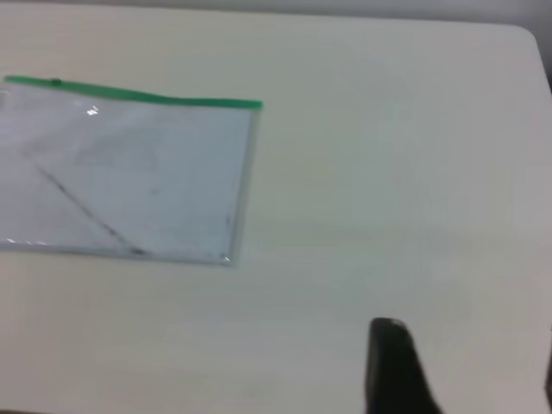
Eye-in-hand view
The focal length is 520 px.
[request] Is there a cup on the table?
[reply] No, there isn't.
[request] Say the depth of the bag at (129, 172).
[reply] ~0.607 m
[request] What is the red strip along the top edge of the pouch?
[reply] The strip is green, not red; it looks like a zip closure.
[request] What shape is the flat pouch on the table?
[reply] Rectangular.
